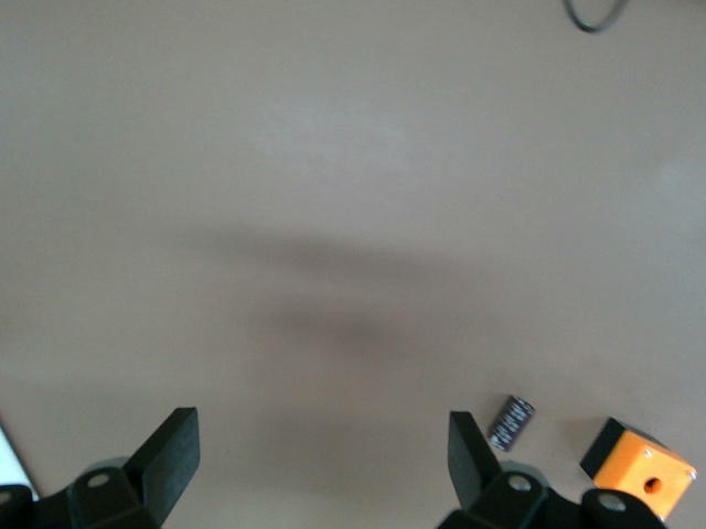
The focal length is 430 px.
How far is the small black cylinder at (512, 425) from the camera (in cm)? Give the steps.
True size ≈ 3.3 cm
Edge pixels: (497, 416), (522, 431)
Size in pixels = √((522 - 497)² + (431 - 416)²) = 29 px
Depth = focal length × true size / size in pixels = 430 × 3.3 / 29 = 48.9 cm
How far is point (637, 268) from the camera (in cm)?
50.0
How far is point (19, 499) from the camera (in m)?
0.101
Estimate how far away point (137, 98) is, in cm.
45.2
